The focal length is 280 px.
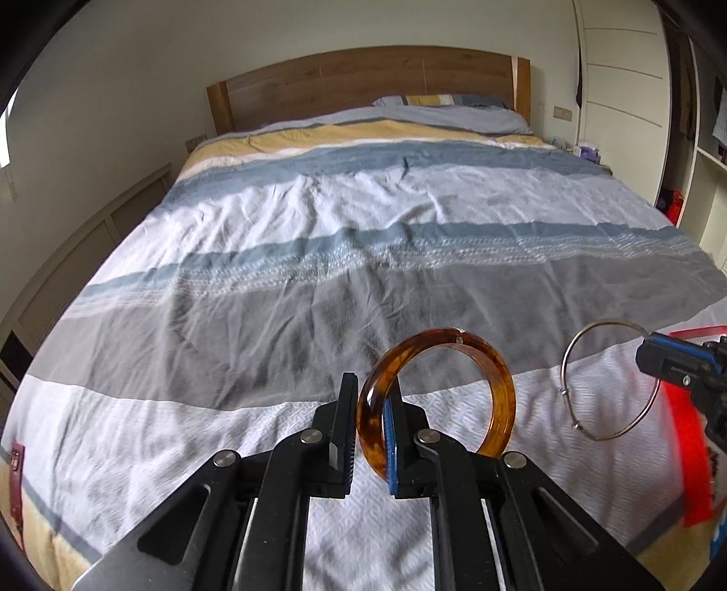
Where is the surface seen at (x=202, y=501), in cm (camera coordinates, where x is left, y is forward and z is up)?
(4.4, 5.2, -5.1)

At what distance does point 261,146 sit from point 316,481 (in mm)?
1203

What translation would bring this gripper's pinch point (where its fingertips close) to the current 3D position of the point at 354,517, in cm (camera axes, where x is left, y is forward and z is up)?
(0.9, 1.0, -9.5)

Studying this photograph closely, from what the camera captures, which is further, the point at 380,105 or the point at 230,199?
the point at 380,105

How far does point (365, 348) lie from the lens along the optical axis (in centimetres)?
23.9

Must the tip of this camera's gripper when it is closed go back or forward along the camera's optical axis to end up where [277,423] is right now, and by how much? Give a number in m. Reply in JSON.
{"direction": "forward", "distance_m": 0.061}

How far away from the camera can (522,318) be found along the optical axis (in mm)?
248

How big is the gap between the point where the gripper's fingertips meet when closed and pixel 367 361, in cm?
10.0

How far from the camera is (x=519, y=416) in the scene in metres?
0.179

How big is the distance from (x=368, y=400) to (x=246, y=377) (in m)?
0.166

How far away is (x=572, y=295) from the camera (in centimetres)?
26.3

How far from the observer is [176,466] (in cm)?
16.0

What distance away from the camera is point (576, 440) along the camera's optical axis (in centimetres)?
15.3

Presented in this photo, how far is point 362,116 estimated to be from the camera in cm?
100.6

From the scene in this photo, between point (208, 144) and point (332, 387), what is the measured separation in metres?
1.323

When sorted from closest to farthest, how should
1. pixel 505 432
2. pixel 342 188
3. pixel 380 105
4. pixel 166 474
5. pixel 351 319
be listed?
pixel 505 432
pixel 166 474
pixel 351 319
pixel 342 188
pixel 380 105

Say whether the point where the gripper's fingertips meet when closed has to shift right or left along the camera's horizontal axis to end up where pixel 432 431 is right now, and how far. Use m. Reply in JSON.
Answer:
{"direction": "right", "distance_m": 0.020}

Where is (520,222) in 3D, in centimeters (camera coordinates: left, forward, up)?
(-24.8, 39.4, 14.2)

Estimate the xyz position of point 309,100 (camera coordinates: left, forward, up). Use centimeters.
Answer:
(31.9, 116.3, 111.2)

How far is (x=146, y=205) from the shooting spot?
1199 mm

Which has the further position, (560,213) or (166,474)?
(560,213)

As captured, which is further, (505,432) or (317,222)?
(317,222)

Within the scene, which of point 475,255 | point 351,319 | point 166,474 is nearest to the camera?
point 166,474

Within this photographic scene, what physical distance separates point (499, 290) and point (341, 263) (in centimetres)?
18.6

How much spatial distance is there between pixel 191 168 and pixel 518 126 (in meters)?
1.507

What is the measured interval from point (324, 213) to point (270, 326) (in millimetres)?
253

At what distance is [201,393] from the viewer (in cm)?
21.3
